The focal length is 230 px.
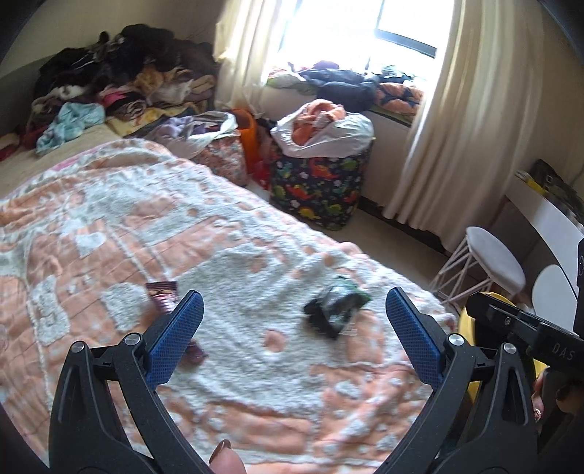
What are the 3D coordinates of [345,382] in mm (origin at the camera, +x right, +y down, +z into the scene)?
(49, 136, 167)

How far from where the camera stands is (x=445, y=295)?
0.945 metres

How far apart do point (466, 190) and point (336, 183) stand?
77.5 centimetres

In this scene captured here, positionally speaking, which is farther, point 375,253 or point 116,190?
point 375,253

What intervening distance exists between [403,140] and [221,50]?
1.501 metres

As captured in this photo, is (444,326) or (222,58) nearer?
(444,326)

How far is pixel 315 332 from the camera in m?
0.203

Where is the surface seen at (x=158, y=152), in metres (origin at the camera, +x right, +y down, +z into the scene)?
(-0.313, -0.187, 0.441)

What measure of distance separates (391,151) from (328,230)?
0.609 metres

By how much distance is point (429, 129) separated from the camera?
0.898 meters

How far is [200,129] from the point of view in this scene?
1.039 m

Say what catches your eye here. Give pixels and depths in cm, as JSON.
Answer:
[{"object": "blanket", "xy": [110, 219], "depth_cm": 25.2}, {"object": "crumpled green-and-black wrapper", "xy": [336, 310], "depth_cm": 21.2}, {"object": "dark purple wrapper", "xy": [162, 294], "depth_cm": 17.2}]

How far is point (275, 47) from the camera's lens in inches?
46.07

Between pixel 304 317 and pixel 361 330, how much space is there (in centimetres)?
6.3

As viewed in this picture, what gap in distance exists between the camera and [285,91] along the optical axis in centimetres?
136.4

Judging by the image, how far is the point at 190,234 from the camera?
0.257 m

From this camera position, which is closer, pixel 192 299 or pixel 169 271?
pixel 192 299

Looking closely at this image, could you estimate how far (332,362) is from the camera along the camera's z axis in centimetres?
18.1
